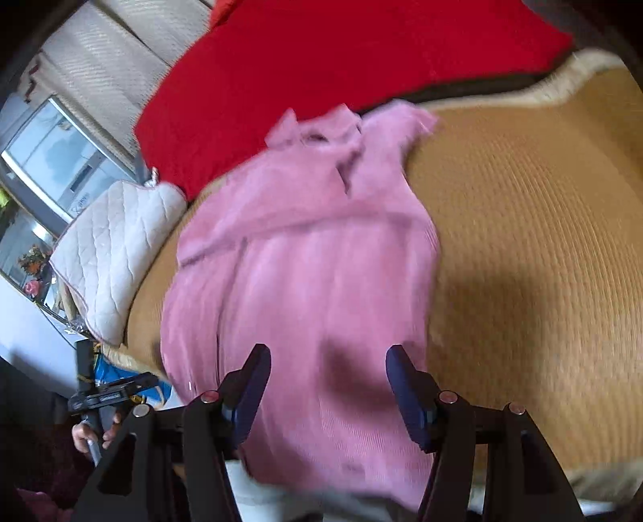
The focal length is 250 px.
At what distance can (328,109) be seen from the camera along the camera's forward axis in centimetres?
40.8

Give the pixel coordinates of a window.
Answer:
(52,161)

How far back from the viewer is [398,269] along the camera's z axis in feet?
0.528

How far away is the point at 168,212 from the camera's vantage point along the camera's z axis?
66.7cm

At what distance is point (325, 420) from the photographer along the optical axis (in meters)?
0.139

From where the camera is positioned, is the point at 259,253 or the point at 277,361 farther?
the point at 259,253

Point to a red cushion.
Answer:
(342,68)

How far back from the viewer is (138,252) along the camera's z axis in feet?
1.948

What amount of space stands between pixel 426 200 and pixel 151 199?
2.776 feet

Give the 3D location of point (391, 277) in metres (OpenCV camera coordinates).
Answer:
(0.043, -0.002, 0.161)

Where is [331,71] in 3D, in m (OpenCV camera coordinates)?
(0.010, -0.407, 0.361)

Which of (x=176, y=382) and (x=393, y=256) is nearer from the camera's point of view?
(x=393, y=256)

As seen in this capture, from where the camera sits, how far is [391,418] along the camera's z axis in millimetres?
122

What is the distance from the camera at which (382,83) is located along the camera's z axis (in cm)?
33.6

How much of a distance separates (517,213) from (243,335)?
246 mm

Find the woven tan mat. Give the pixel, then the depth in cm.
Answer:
(523, 249), 12.0 cm

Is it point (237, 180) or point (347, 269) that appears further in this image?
point (237, 180)

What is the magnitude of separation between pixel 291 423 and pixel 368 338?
0.259ft

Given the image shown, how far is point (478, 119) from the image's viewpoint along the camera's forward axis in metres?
0.191

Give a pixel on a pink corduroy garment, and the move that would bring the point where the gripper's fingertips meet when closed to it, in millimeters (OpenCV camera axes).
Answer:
(306, 281), offset (-18, -35, 75)

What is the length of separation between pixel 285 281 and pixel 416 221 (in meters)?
0.120
